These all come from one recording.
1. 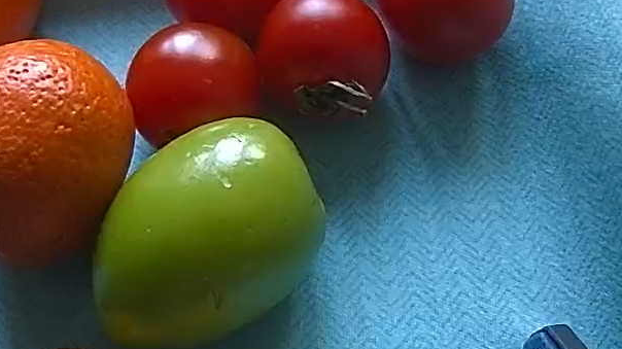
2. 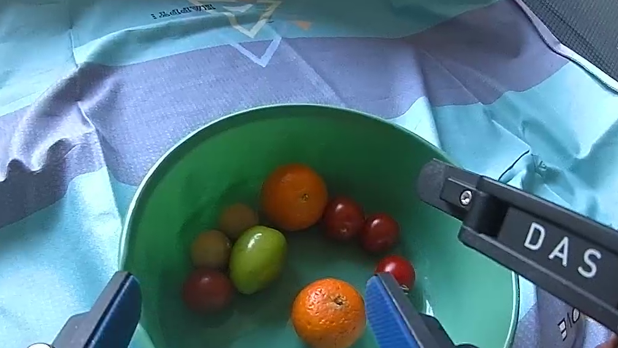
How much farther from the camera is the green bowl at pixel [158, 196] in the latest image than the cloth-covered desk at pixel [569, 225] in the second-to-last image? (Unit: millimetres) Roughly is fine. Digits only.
78

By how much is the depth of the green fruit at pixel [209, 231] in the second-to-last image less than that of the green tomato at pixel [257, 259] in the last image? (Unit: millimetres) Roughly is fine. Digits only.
117

